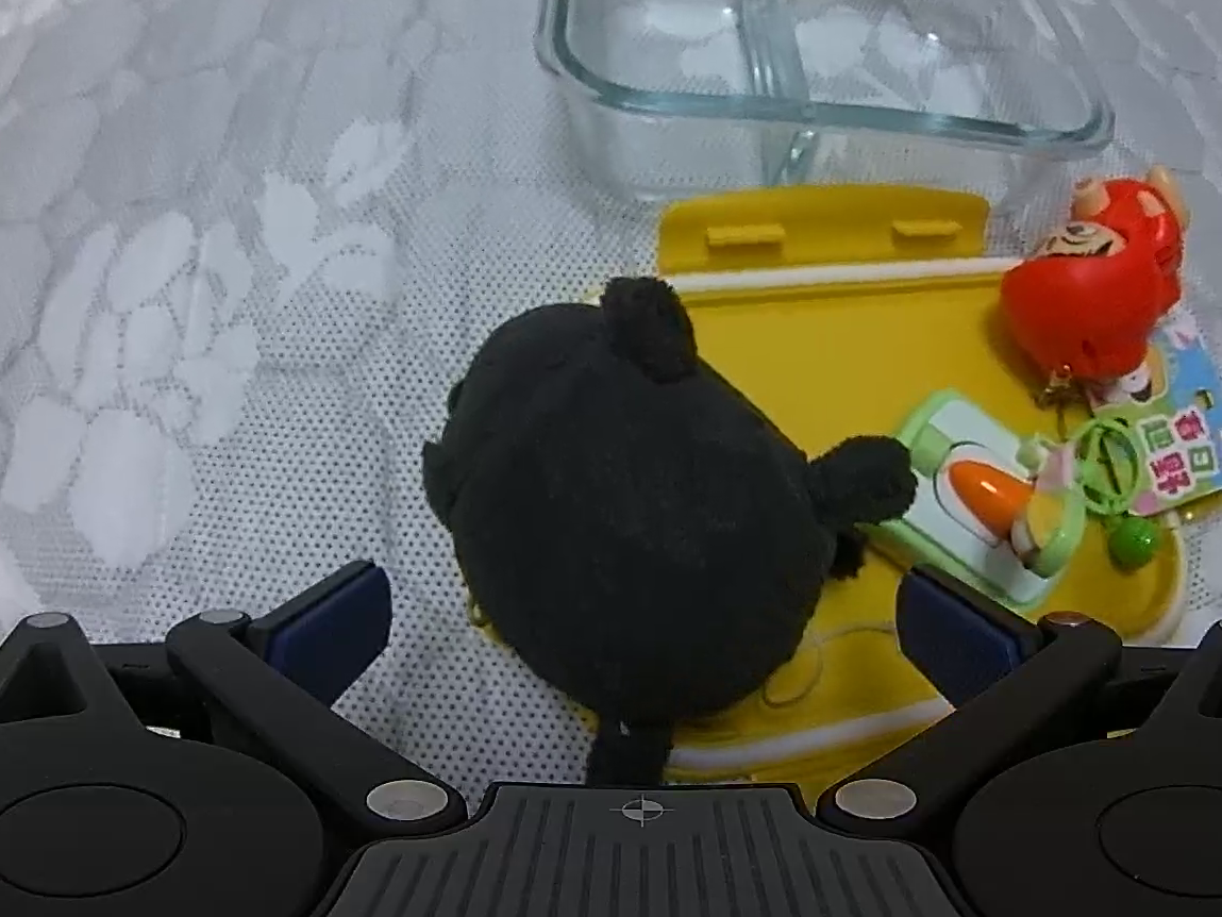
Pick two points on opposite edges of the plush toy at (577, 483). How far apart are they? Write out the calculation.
Real span ~ 8.3 cm
Edges: (454, 387), (794, 652)
Apparent span = sqrt((794 - 454)**2 + (652 - 387)**2) = 431 px
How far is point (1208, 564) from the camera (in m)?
0.206
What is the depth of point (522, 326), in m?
0.154
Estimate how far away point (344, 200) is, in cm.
24.7
